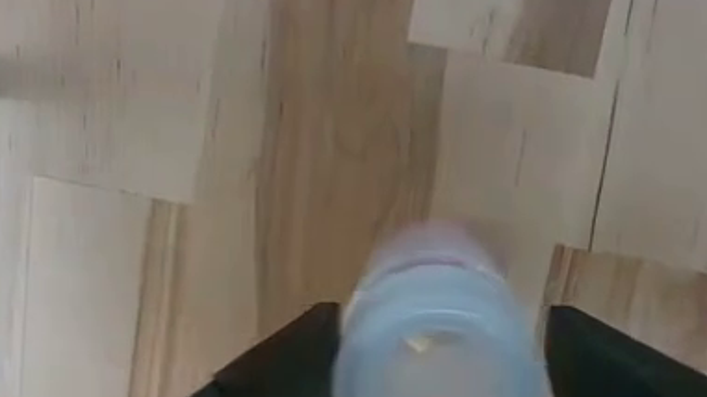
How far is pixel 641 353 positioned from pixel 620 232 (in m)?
0.06

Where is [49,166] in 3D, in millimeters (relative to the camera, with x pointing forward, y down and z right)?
(150, -8, -73)

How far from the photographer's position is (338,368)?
9.8 cm

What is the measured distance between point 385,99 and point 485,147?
0.98 inches

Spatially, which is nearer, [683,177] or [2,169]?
[683,177]

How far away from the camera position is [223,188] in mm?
144

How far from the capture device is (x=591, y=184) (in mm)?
131

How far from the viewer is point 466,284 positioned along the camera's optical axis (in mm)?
102

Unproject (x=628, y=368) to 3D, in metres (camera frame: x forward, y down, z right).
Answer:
(0.075, 0.022, 0.036)

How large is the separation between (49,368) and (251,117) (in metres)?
0.08

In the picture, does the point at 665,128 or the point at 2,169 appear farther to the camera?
the point at 2,169

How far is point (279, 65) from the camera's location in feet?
0.46

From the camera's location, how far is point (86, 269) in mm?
151

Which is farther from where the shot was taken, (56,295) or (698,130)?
(56,295)

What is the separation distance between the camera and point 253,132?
14.1cm

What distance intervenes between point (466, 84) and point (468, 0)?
0.059 ft

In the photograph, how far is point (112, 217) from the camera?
0.15m

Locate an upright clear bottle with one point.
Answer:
(429,377)
